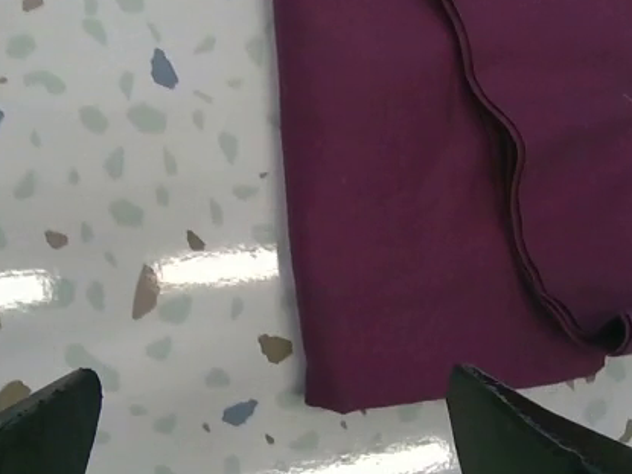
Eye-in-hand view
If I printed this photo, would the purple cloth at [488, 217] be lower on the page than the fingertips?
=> No.
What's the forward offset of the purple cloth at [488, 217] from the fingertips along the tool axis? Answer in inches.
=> 6.6in ahead.
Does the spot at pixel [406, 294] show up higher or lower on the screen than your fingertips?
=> The spot at pixel [406, 294] is higher in the photo.
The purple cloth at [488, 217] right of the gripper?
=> Yes
